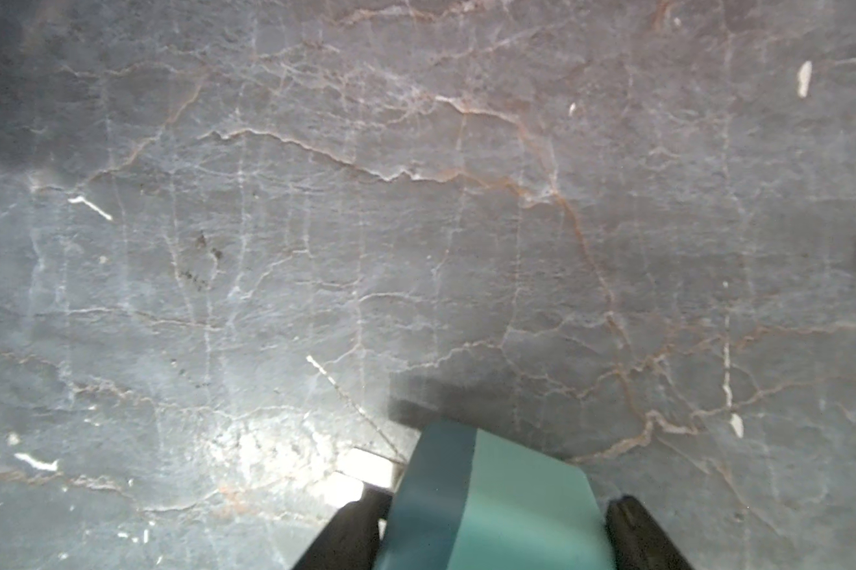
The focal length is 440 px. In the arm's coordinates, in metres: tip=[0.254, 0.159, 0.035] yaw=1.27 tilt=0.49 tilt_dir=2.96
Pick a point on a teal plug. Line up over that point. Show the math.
Teal plug: at (507, 550)
Going straight down, the gripper lands at: (493, 519)
Offset right in the image ≈ 0.003 m
Offset up in the image ≈ 0.000 m
Image right, in the arm's axes = (cos(yaw), sin(yaw)) = (cos(1.27), sin(1.27)) = (0.296, 0.955)
Image up, in the arm's axes = (-sin(yaw), cos(yaw)) = (-0.955, 0.296)
Move = offset right · image right + offset up · image up = 0.003 · (0.296, 0.955) + 0.000 · (-0.955, 0.296) = (0.001, 0.003) m
Goal = tip + move = (0.254, 0.159) + (0.001, 0.003) = (0.255, 0.162) m
Distance to move = √(0.001² + 0.003²) = 0.003 m
Lined up before moving (within 0.02 m)? 0.003 < 0.02, so yes
